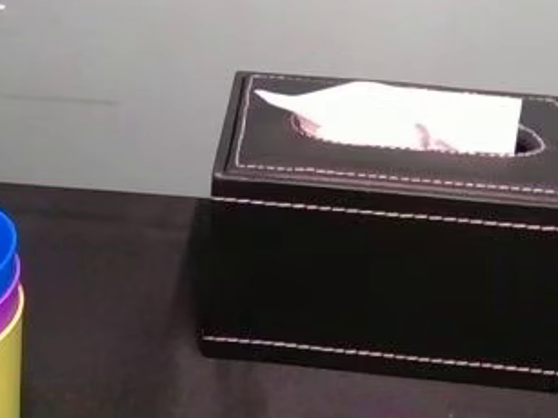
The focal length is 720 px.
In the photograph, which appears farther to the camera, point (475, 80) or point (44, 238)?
point (475, 80)

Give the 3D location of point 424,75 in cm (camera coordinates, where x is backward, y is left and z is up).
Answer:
(-68.6, -13.3, 12.3)

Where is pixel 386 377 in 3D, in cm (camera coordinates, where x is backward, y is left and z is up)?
(-33.3, -4.9, -7.8)

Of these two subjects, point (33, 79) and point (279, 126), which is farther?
point (33, 79)

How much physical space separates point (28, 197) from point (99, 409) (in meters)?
0.19

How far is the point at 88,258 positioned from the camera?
1.280 feet

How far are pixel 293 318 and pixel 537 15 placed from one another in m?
0.46

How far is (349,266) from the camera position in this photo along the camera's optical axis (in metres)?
0.30

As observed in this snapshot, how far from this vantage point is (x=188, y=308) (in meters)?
0.36

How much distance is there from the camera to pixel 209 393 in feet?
1.02

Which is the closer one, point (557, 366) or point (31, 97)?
point (557, 366)

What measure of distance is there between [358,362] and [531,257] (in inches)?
3.47

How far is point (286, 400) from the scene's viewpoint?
1.028 feet

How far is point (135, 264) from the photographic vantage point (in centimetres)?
39.0

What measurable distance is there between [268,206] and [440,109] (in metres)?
0.10

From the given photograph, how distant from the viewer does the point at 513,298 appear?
0.31 m

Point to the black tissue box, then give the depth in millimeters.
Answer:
(468, 262), 300 millimeters

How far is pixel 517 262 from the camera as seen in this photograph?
0.30 m
